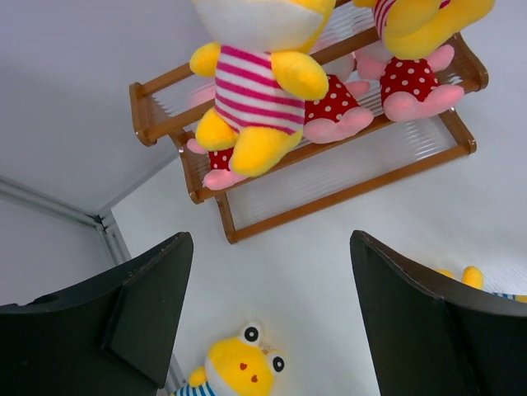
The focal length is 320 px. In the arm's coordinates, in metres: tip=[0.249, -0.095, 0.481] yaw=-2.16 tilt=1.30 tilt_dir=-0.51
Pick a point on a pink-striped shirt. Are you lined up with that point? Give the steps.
Pink-striped shirt: pixel (251, 99)
Where the gripper would land, going straight down: (349, 314)
Gap right in the image ~ -0.025 m
Gap up in the image ~ 0.116 m
Image right, in the arm's axes = (cos(yaw), sin(yaw)) = (cos(-2.16), sin(-2.16)) = (-0.556, -0.831)
Image up, in the arm's axes = (-sin(yaw), cos(yaw)) = (0.831, -0.556)
Move = gap right * image right + gap up * image up = -0.025 * (-0.556, -0.831) + 0.116 * (0.831, -0.556) = (0.110, -0.044) m
Target = tip + move = (0.249, -0.095) + (0.110, -0.044) = (0.359, -0.139) m
Distance to move = sqrt(0.110**2 + (-0.044)**2) = 0.118 m
Lined up (within 0.02 m)? 0.118 >= 0.02, so no
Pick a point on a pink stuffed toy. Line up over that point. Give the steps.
Pink stuffed toy: pixel (412, 94)
Where the gripper would land, going straight down: (349, 314)
Gap right in the image ~ 0.128 m
Gap up in the image ~ 0.262 m
Image right, in the arm's axes = (cos(yaw), sin(yaw)) = (cos(-2.16), sin(-2.16)) = (-0.556, -0.831)
Image up, in the arm's axes = (-sin(yaw), cos(yaw)) = (0.831, -0.556)
Move = gap right * image right + gap up * image up = 0.128 * (-0.556, -0.831) + 0.262 * (0.831, -0.556) = (0.147, -0.252) m
Target = tip + move = (0.249, -0.095) + (0.147, -0.252) = (0.396, -0.347) m
Distance to move = sqrt(0.147**2 + (-0.252)**2) = 0.292 m
Lined up before the move (within 0.02 m)? 0.292 >= 0.02, so no
